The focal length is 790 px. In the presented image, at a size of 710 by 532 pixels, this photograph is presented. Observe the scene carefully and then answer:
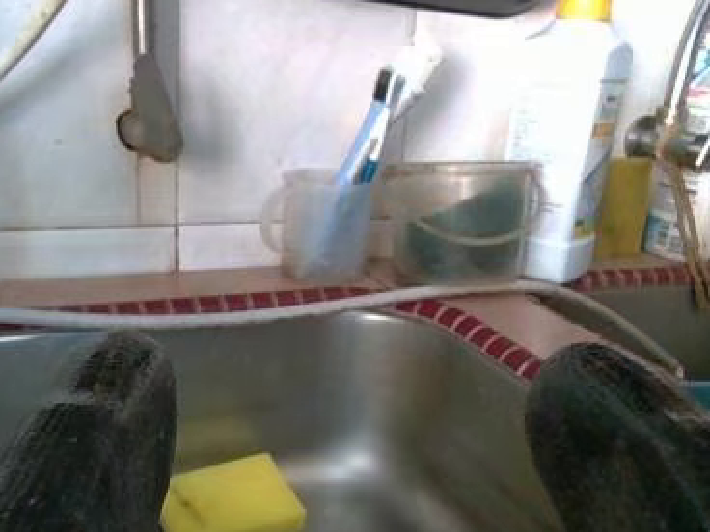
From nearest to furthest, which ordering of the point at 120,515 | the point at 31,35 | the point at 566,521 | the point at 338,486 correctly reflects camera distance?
the point at 120,515
the point at 566,521
the point at 31,35
the point at 338,486

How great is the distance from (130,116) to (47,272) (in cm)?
13.2

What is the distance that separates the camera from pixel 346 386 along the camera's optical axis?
582 millimetres

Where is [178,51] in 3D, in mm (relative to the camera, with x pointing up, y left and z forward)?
(154, 127, 559)

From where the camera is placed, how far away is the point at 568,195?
0.628 meters

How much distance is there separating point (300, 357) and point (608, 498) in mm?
489

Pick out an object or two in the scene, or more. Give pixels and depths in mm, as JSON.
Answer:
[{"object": "yellow sponge", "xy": [232, 507], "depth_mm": 523}]

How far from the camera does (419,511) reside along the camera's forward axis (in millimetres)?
553

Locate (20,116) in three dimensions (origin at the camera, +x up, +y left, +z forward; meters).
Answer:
(0.103, 0.230, 0.522)

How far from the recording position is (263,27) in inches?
22.91

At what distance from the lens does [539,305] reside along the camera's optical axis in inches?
23.61

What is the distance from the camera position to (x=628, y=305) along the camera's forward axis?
704mm

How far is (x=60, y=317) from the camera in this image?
1.595 feet

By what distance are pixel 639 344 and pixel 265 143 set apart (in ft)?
1.219

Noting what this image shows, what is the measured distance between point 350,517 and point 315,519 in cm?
2.6

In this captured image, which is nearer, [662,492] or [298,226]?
[662,492]

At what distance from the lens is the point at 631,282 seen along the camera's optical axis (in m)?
0.709
